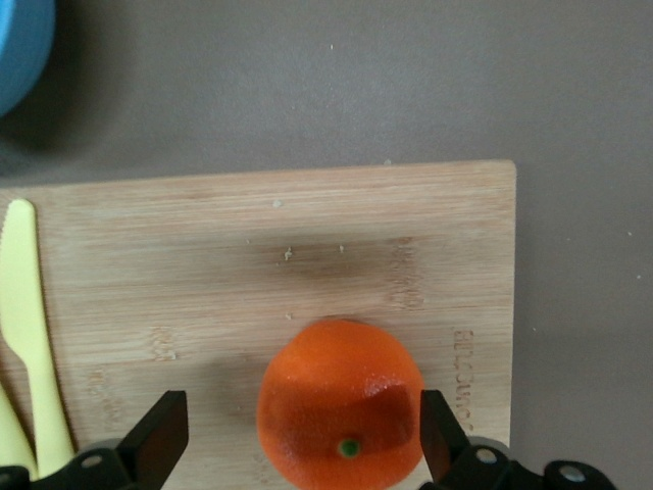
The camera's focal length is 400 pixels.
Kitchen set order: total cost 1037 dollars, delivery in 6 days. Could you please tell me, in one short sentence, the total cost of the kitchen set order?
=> The total cost of the kitchen set order is 1037 dollars.
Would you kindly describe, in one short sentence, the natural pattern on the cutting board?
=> The cutting board has a streaky wood-like grain running across it.
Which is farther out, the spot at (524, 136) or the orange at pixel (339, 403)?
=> spot at (524, 136)
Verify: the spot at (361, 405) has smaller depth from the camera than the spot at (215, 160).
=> Yes
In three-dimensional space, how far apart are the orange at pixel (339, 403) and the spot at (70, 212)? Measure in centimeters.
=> 15.2
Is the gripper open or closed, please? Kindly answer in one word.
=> Open
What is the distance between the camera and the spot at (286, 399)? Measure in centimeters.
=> 15.5
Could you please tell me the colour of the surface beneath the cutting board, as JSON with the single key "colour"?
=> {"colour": "grey"}
